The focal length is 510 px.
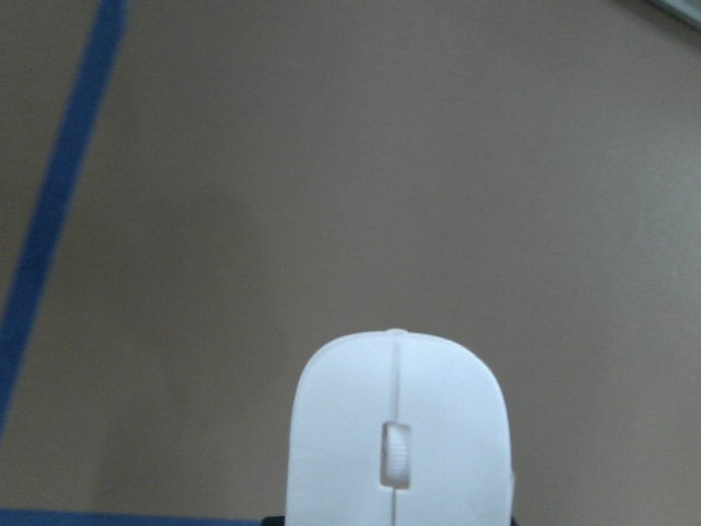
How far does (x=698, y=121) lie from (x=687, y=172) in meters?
0.03

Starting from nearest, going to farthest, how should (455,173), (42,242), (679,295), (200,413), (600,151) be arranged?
(42,242), (200,413), (455,173), (600,151), (679,295)

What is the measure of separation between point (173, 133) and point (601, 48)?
213mm

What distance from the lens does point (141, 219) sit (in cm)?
19.2

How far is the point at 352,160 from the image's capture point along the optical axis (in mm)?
218

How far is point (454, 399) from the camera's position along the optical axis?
118 millimetres

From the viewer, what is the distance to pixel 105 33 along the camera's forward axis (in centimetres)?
18.1

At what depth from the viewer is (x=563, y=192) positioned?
25.8 centimetres

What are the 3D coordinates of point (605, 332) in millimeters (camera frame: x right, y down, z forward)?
(140, 37, 278)

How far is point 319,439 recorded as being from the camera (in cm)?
11.7

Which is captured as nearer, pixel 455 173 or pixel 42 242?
pixel 42 242

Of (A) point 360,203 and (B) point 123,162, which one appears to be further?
(A) point 360,203

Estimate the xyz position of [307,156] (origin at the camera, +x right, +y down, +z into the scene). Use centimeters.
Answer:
(-1.8, -4.5, 21.1)

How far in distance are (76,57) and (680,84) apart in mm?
295

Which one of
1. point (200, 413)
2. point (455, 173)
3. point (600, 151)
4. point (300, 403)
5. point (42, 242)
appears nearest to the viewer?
point (300, 403)

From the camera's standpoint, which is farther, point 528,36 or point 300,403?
point 528,36

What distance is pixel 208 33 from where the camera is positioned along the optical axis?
19.2 centimetres

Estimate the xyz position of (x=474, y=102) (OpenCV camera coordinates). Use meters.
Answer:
(0.057, -0.075, 0.235)

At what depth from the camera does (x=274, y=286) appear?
0.21 metres

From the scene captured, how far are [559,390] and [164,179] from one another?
22.2 centimetres

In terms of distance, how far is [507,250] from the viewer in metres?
0.25

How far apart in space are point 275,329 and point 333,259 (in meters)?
0.04

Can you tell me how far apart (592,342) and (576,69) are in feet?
0.47
